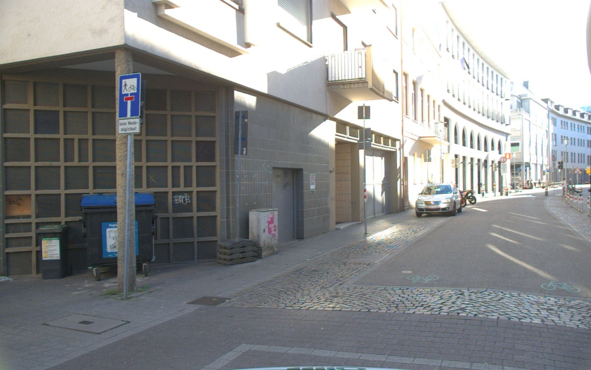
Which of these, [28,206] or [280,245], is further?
[280,245]

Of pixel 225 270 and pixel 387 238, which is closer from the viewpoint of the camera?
pixel 225 270

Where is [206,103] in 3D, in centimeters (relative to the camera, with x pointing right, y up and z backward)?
(-199, 159, -1052)

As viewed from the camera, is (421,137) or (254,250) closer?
(254,250)

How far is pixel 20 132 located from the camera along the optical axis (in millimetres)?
9253

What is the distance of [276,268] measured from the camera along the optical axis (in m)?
9.82

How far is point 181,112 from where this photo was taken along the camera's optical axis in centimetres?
1031

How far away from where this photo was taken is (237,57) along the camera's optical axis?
1058cm

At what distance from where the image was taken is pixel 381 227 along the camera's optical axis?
57.6ft

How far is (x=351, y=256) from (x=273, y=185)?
3033 millimetres

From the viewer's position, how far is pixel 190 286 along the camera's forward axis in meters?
8.11

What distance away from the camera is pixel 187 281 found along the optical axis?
27.7ft

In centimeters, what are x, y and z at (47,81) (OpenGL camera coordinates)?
(-477, 180, -937)

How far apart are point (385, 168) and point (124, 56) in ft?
60.2

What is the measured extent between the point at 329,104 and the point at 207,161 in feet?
20.7

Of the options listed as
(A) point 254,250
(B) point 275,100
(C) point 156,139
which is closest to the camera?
(C) point 156,139

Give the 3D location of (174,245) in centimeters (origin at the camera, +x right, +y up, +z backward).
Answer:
(-262, -125, -1031)

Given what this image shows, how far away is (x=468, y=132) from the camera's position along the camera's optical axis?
52.5 m

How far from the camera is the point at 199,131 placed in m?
10.5

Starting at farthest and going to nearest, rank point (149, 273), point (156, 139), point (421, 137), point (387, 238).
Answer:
point (421, 137) → point (387, 238) → point (156, 139) → point (149, 273)

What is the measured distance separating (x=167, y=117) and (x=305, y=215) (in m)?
5.30

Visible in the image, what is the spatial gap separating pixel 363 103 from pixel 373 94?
276 cm

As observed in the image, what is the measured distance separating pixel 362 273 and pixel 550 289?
9.90 feet
